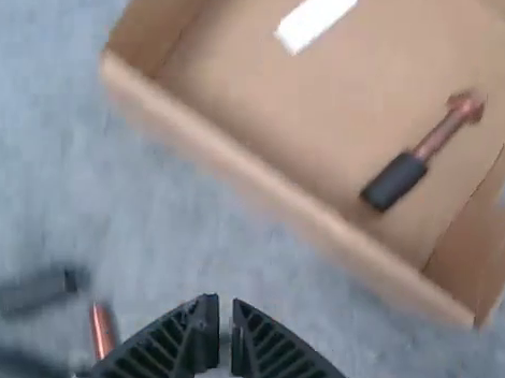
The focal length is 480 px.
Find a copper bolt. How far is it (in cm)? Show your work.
Position in the image: (466, 104)
Edge pixels: (428, 160), (477, 91)
Size in the image = √((477 − 428)² + (160 − 91)²) = 85 px
Actual size ≈ 4.6 cm
Depth = focal length × actual size / size in the image = 480 × 4.6 / 85 = 26.0 cm
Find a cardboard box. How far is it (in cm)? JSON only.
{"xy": [300, 128], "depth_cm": 26.1}
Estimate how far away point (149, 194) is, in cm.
24.9
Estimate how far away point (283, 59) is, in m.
0.262
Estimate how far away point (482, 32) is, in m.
0.281
